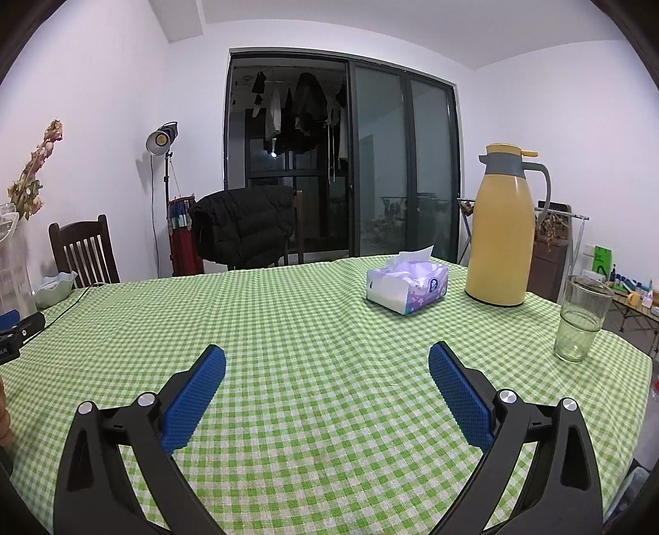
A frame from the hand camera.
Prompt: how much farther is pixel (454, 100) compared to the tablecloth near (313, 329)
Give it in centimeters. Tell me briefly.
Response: by 166.5 cm

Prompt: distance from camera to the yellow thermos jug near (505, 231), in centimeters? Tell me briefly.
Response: 37.3 cm or so.

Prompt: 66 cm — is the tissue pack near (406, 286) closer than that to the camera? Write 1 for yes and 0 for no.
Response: 1

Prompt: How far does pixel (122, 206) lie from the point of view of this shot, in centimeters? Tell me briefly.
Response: Roughly 112.3 cm.

